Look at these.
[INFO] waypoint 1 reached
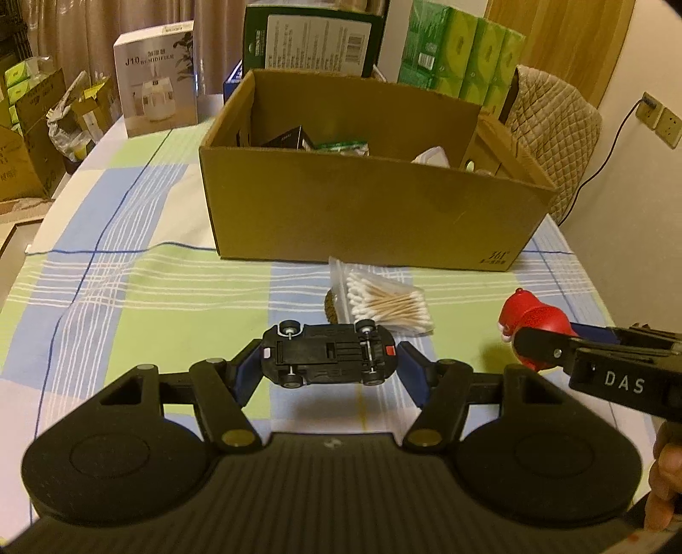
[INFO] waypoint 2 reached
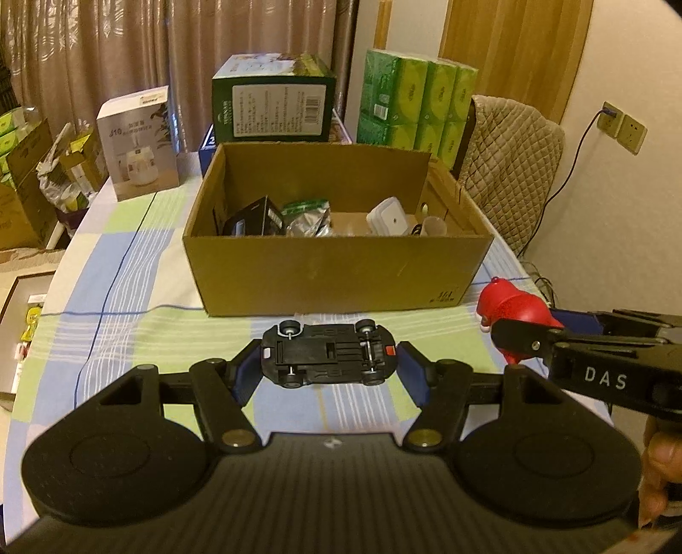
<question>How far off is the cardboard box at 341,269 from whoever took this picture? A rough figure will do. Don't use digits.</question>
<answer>Thirty-three centimetres.</answer>
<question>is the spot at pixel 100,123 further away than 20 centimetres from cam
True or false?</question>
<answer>True.</answer>
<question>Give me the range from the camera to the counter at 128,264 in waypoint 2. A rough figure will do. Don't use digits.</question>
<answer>Forty-one centimetres.</answer>
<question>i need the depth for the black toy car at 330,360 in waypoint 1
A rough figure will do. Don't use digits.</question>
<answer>Fourteen centimetres.</answer>
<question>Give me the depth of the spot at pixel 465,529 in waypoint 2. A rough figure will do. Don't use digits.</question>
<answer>Three centimetres.</answer>
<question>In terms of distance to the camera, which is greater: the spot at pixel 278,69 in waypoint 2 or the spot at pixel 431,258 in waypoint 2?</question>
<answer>The spot at pixel 278,69 in waypoint 2.</answer>
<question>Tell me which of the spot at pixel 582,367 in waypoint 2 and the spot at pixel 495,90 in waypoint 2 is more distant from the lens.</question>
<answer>The spot at pixel 495,90 in waypoint 2.</answer>
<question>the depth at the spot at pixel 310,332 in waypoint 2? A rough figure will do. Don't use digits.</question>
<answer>Fifteen centimetres.</answer>
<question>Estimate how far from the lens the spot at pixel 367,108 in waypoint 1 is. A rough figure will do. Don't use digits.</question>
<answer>Thirty-nine centimetres.</answer>
